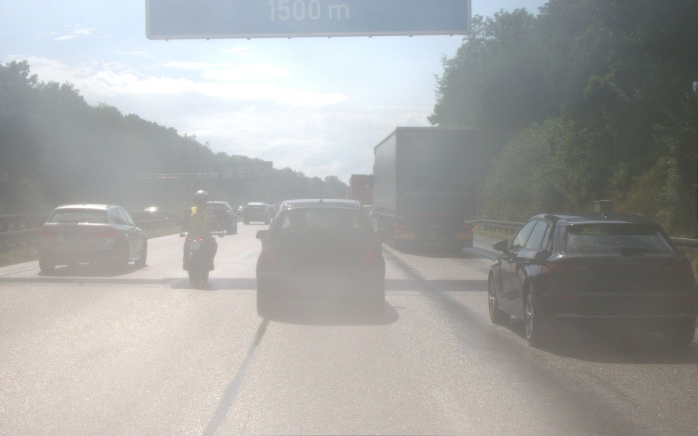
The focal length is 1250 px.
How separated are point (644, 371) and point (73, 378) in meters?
5.16

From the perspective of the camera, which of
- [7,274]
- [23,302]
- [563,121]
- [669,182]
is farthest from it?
[563,121]

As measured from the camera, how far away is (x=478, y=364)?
1191 cm

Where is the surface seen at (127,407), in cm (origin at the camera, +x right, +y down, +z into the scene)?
(-164, 144, 928)

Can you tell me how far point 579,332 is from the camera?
41.2 ft

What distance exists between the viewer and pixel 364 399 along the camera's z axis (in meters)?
9.86

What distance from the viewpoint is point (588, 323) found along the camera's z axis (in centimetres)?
1241

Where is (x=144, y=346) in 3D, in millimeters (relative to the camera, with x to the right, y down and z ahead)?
(-2159, 1408, 13317)

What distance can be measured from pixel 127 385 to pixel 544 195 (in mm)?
54298

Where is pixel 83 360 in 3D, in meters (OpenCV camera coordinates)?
(-2.57, 1.42, 12.12)

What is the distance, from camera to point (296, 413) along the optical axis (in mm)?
9096

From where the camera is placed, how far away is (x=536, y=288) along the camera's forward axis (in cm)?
1260

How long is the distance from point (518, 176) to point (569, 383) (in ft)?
218

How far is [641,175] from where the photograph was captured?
55088 mm

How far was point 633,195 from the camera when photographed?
54412mm

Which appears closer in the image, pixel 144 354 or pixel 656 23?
pixel 144 354

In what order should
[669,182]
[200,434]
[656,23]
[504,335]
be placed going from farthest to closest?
[669,182]
[656,23]
[504,335]
[200,434]

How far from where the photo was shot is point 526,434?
825 centimetres

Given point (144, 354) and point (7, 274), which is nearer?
point (144, 354)

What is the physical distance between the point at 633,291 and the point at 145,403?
5439mm

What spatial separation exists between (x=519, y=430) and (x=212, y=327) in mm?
7498

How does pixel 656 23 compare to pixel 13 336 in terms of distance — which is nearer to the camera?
pixel 13 336

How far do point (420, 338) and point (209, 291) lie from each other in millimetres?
7767
